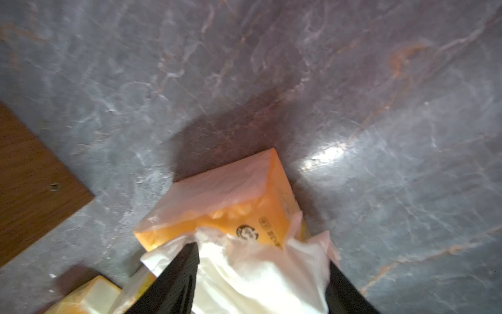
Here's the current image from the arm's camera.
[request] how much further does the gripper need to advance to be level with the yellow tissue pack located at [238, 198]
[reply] 0.01 m
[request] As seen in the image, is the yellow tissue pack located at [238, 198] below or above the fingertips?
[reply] above
